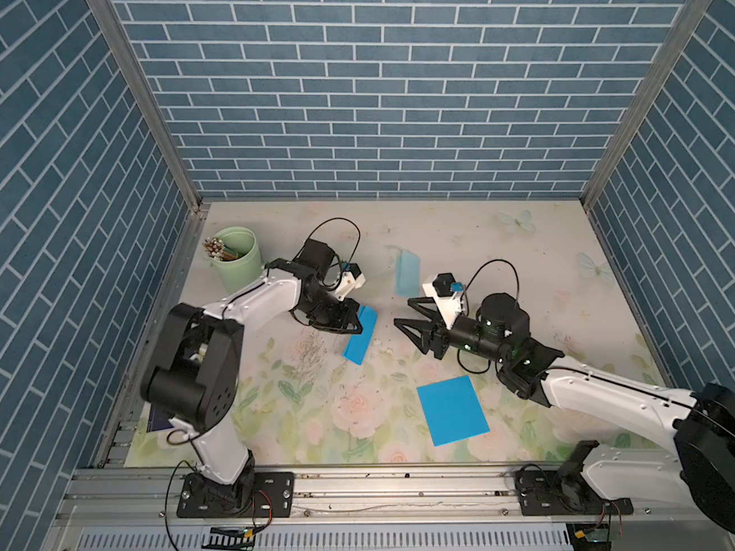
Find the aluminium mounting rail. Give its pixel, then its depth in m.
(461, 492), 0.760 m
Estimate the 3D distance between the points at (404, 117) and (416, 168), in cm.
17.8
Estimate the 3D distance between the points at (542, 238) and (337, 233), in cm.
57.2
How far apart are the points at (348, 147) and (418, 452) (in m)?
0.75
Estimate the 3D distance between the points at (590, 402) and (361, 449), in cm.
44.7
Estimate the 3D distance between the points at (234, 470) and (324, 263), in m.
0.36
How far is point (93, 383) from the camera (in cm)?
82.6
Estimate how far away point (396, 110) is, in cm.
103.5
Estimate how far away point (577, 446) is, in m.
0.70
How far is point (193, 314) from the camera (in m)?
0.50
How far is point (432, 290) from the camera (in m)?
0.69
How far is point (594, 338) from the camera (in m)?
0.96
